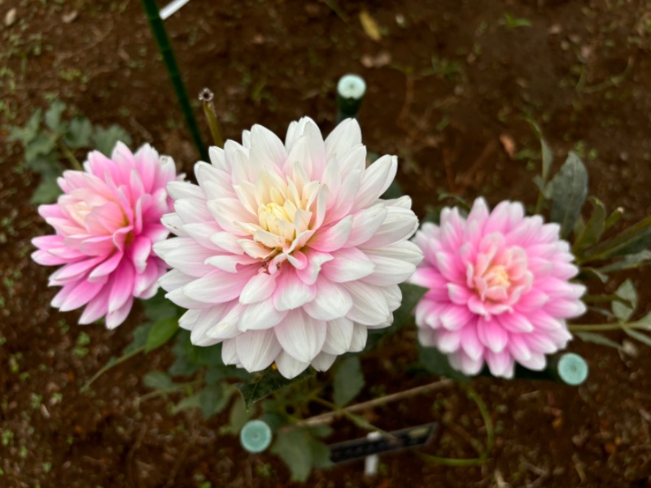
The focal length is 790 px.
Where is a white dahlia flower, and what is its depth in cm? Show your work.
Location: (289, 249)
Edge pixels: (184, 327), (396, 161)
Size in pixels = √((396 − 184)² + (327 − 161)²) = 269 px
Physical size ≈ 13.8 cm
Depth = focal length × physical size ÷ size in pixels = 790 × 13.8 ÷ 269 = 40.5 cm
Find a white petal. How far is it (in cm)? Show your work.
Location: (301, 335)
Edge pixels: (285, 317), (318, 352)
Size in pixels = √((318 − 285)² + (352 − 317)²) = 48 px
Physical size ≈ 2.4 cm
Depth = focal length × physical size ÷ size in pixels = 790 × 2.4 ÷ 48 = 39.5 cm
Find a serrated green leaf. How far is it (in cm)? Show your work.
Location: (569, 193)
Edge pixels: (561, 237), (574, 154)
Size in pixels = √((574 − 561)² + (237 − 154)²) = 84 px
Physical size ≈ 5.9 cm
Depth = focal length × physical size ÷ size in pixels = 790 × 5.9 ÷ 84 = 55.5 cm
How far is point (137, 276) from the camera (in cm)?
46.6
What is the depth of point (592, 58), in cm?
82.2
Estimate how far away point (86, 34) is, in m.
0.798
